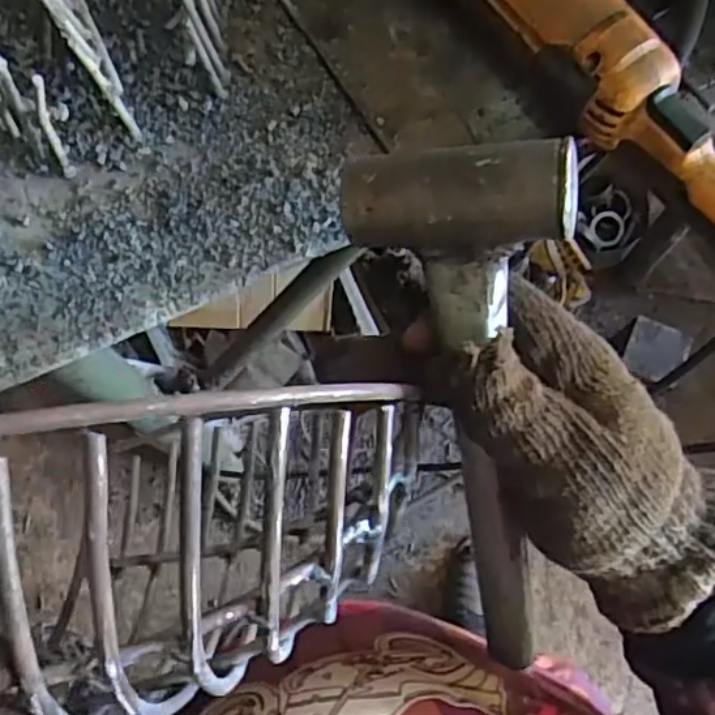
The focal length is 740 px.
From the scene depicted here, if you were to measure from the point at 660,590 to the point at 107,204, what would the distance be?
368mm

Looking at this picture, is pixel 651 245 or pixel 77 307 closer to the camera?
pixel 77 307

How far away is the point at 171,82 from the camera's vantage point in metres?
0.476

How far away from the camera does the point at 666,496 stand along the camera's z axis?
9.75 inches

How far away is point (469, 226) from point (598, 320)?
1.180 meters

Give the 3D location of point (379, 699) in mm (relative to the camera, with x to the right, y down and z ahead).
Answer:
(8, 133, 287)

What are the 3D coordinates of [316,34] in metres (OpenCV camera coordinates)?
(-0.027, -0.214, 0.490)

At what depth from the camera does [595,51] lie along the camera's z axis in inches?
15.84

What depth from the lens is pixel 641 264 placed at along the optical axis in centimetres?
127.5

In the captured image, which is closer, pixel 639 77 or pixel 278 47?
pixel 639 77

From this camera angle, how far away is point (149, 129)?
468 millimetres

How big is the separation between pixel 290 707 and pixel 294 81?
36.9 centimetres

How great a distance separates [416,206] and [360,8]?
0.327m

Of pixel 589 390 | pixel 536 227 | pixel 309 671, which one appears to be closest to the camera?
pixel 536 227

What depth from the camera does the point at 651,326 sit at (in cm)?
122.5

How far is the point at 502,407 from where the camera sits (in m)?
0.238

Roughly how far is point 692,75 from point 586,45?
0.114 metres

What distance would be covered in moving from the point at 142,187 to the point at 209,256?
65 mm

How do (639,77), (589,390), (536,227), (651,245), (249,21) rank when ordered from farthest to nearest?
1. (651,245)
2. (249,21)
3. (639,77)
4. (589,390)
5. (536,227)

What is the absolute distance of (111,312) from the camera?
1.416 ft

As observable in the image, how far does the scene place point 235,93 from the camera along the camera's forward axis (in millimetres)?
475

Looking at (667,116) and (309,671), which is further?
(667,116)

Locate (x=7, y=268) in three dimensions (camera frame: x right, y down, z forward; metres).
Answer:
(-0.208, -0.053, 0.440)
